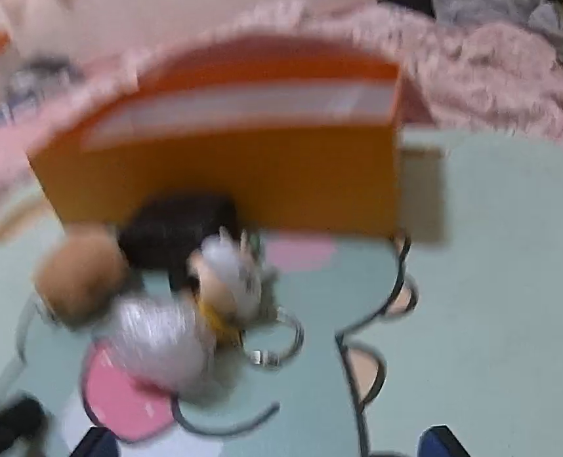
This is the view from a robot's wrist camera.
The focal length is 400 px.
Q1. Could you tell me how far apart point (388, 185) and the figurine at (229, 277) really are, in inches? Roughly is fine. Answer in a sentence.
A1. In the real scene, point (388, 185) and the figurine at (229, 277) are separated by 3 in, point to point.

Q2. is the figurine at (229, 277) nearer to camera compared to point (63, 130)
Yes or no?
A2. Yes.

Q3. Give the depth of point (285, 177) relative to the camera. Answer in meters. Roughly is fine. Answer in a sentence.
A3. Relative to the camera, point (285, 177) sits at a depth of 0.20 m.

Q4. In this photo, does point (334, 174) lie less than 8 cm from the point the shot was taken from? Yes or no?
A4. No.

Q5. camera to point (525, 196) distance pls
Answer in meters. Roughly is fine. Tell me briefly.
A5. Point (525, 196) lies at roughly 0.23 m from the camera.

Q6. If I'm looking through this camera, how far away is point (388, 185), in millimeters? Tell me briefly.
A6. From the lens, point (388, 185) is about 188 mm away.

